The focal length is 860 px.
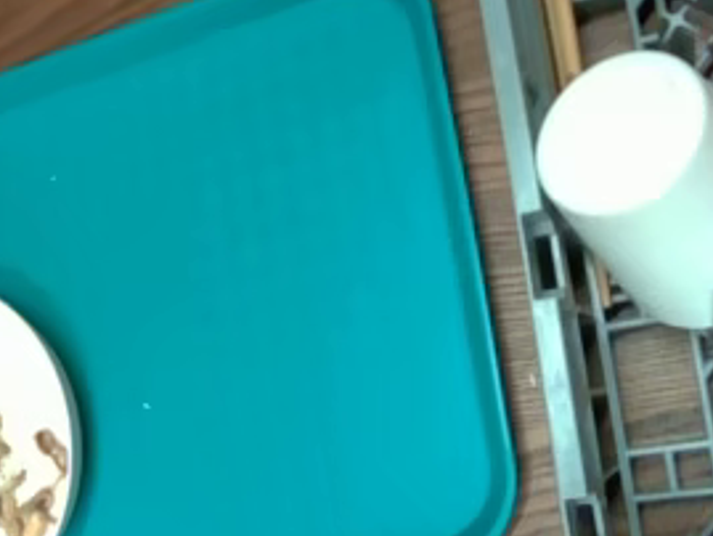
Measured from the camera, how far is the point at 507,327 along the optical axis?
38.9cm

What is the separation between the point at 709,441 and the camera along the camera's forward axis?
336 mm

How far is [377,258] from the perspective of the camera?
41.3cm

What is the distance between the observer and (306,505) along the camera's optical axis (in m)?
0.410

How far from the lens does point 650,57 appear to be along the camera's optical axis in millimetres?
273

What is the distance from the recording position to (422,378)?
1.305 feet

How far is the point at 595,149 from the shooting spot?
10.80 inches

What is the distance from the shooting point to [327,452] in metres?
0.410

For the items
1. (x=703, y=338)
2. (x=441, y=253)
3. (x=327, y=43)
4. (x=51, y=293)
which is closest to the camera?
(x=703, y=338)

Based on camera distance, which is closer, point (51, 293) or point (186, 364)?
point (186, 364)

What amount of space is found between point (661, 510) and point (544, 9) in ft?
0.709

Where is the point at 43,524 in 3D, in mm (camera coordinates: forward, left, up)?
(447, 166, -136)

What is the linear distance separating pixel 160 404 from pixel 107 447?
40 millimetres

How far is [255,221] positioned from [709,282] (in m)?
0.229

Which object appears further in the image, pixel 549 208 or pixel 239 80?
pixel 239 80

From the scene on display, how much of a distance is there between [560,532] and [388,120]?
0.207 metres

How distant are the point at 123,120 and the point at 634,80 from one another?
0.975 feet

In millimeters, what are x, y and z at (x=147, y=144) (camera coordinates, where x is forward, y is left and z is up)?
(469, 113, 66)

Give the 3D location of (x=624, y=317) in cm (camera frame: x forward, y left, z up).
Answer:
(36.6, -11.4, -2.1)

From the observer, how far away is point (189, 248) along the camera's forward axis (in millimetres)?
451

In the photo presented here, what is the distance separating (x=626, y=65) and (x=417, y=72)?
15.6cm

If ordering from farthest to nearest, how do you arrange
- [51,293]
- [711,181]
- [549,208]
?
[51,293] > [549,208] > [711,181]

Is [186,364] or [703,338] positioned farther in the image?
[186,364]
